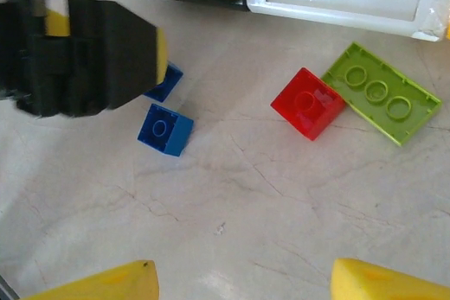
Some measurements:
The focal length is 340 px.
[request] With x increasing rightward, is the step dx from the red brick at 308,101 to the image centre positive?
[reply] No.
[request] Is the red brick at 308,101's pixel x-coordinate greater than half the image width?
[reply] Yes.
